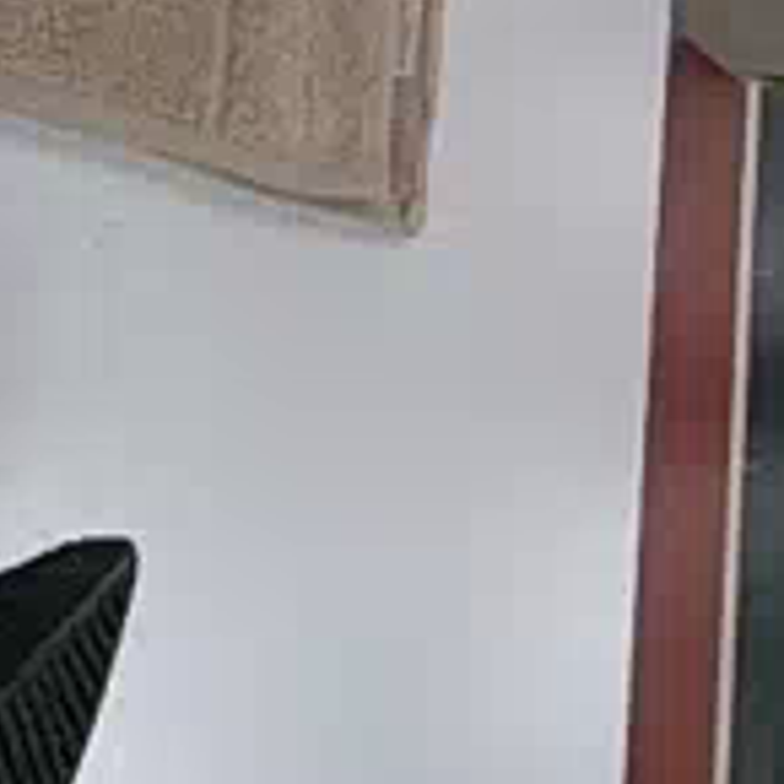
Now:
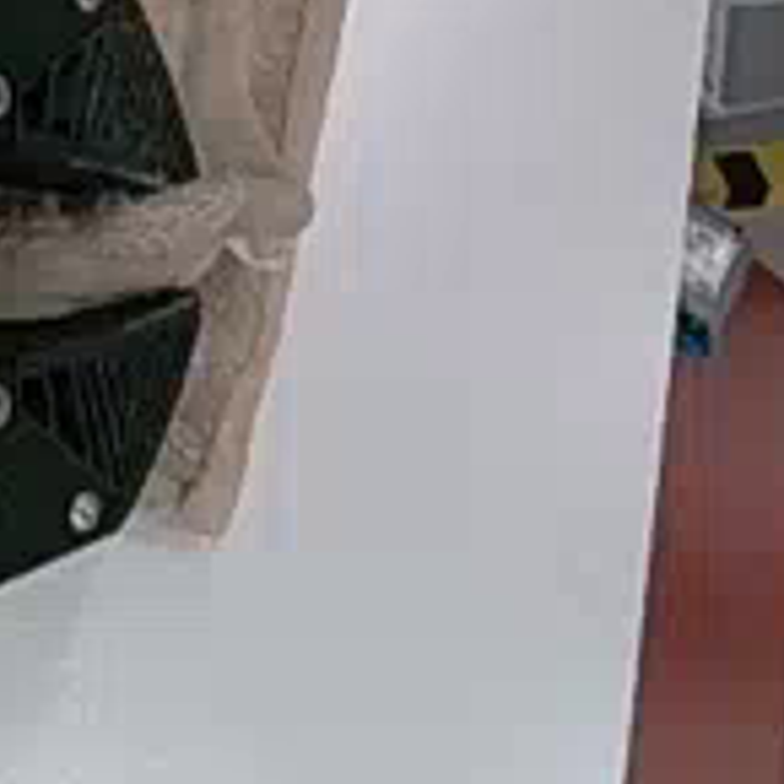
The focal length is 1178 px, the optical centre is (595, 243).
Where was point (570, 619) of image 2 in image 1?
[606, 300]
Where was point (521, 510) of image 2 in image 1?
[573, 224]
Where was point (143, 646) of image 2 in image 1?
[378, 298]
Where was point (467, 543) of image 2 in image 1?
[542, 245]
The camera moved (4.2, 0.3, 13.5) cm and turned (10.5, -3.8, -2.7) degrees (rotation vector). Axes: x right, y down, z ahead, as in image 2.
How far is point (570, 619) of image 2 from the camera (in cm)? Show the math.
In image 1: (606, 300)
Lens distortion: small
With the camera's turn undone = (606, 300) rotated by (-10.5, 3.8, 2.7) degrees = (678, 524)
Shift in x = 678 - 570 = 108 px
Pixels from centre = 678 - 595 = 83 px
Depth = (focal length × move right - pixels from centre × move ahead) / shift = (1178 × 4.2 - 83 × 13.5) / 108 = (4947.6 - 1120.5) / 108 = 3827.1 / 108 = 35.4 cm
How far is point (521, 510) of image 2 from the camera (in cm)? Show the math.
In image 1: (573, 224)
Lens distortion: small
With the camera's turn undone = (573, 224) rotated by (-10.5, 3.8, 2.7) degrees = (647, 443)
Shift in x = 647 - 521 = 126 px
Pixels from centre = 647 - 595 = 52 px
Depth = (focal length × move right - pixels from centre × move ahead) / shift = (1178 × 4.2 - 52 × 13.5) / 126 = (4947.6 - 702) / 126 = 4245.6 / 126 = 33.7 cm
